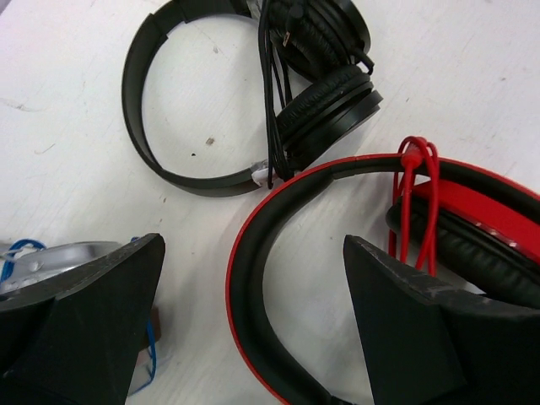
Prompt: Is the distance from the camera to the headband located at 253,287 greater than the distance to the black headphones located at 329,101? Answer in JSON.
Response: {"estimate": true}

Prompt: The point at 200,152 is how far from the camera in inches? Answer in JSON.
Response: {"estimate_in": 9.9}

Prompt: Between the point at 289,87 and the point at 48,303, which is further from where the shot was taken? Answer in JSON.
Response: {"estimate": "point at 289,87"}

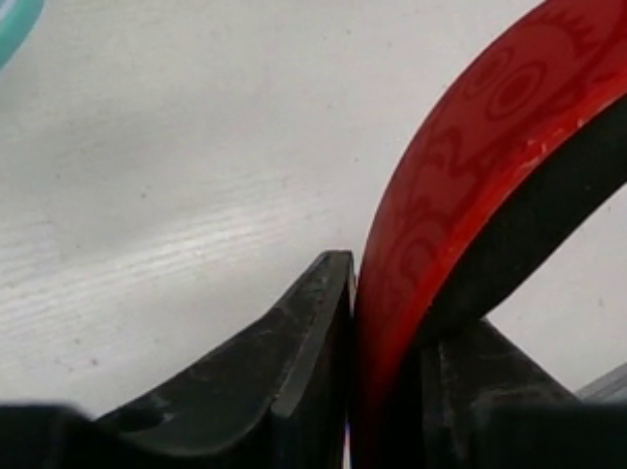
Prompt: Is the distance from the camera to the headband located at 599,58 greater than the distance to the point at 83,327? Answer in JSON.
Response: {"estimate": false}

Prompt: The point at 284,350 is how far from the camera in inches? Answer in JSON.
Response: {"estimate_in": 3.9}

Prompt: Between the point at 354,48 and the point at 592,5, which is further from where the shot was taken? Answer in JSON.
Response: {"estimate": "point at 354,48"}

